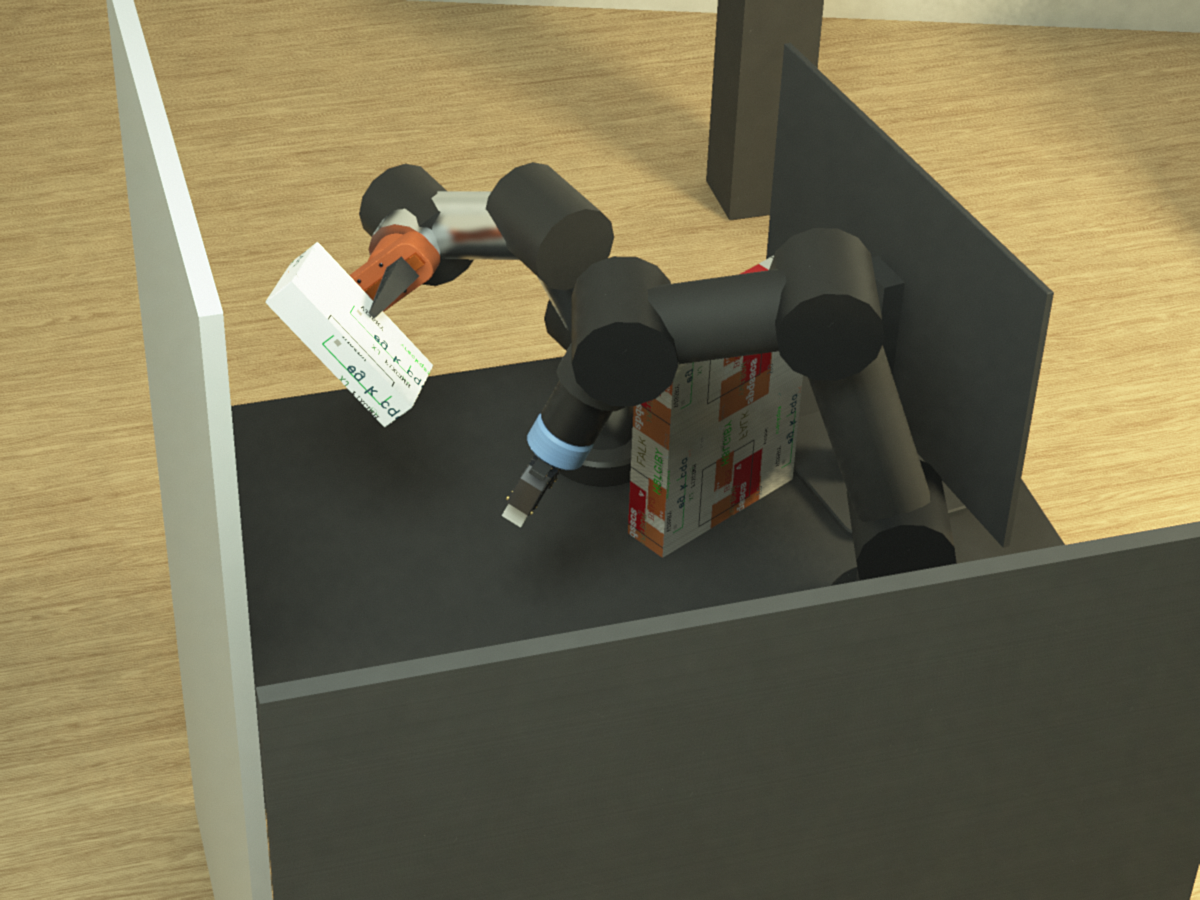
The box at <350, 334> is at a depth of 8.0 ft.
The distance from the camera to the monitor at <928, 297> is 8.4 ft.
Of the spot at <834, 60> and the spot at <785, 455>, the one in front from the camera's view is the spot at <785, 455>.
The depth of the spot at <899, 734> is 7.4 ft.
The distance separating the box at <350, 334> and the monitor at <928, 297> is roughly 2.0 ft.
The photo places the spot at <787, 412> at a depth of 8.9 ft.
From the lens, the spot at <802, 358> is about 7.6 ft away.
